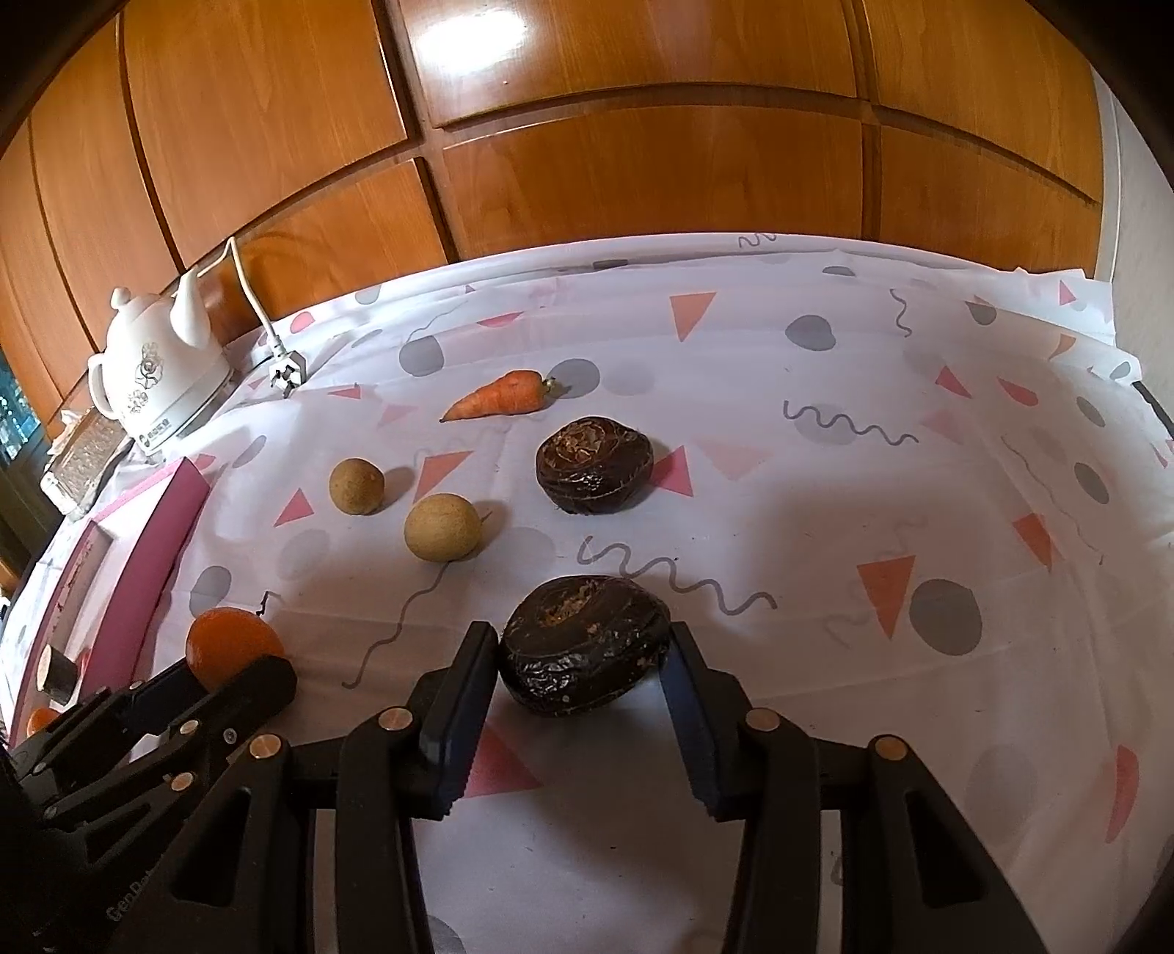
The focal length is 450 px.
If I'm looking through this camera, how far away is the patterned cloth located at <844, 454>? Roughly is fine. That's 16 centimetres.
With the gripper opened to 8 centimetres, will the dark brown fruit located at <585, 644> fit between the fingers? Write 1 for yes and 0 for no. 1
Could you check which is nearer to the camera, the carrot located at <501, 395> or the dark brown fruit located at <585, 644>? I'd say the dark brown fruit.
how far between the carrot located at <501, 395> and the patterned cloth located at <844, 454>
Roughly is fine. They're about 16 centimetres apart.
